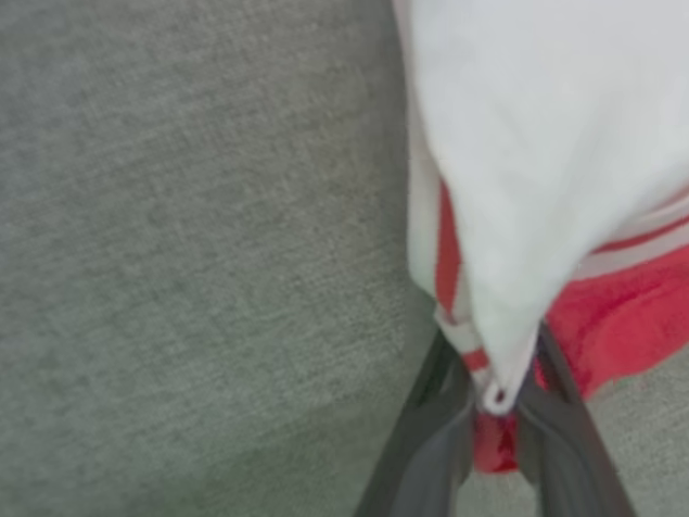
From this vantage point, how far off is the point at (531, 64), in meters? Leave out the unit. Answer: 0.081
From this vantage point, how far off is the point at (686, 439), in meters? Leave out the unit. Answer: 0.104
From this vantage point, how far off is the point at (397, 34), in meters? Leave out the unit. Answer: 0.090
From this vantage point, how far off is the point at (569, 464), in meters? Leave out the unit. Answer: 0.064
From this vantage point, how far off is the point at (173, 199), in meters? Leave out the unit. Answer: 0.094
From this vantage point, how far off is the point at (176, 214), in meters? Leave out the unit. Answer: 0.095
